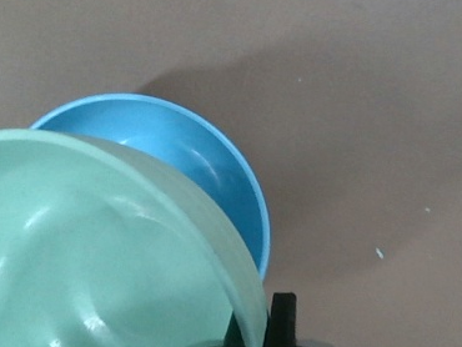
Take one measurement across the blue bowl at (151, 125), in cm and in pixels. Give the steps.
Physical size ≈ 10.4 cm
Edges: (80, 99), (269, 221)
Size in pixels = √((269 - 80)² + (221 - 99)²) = 225 px
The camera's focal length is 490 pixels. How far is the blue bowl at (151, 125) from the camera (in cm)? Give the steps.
Depth = focal length × physical size / size in pixels = 490 × 10.4 / 225 = 22.6 cm
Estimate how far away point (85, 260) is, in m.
0.191
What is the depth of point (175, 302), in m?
0.192
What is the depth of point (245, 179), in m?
0.245
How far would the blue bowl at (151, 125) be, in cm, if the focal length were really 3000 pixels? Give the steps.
Depth = focal length × physical size / size in pixels = 3000 × 10.4 / 225 = 138.7 cm
